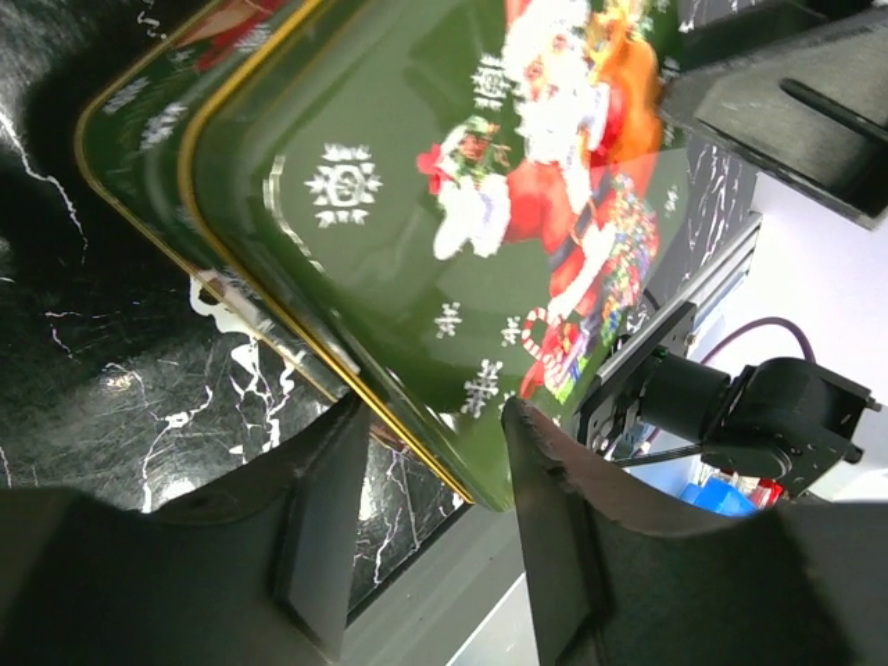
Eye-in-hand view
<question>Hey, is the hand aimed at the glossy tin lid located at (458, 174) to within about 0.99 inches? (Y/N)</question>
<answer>N</answer>
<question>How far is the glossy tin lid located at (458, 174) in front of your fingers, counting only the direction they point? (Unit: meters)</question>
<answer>I'd say 0.019 meters.</answer>
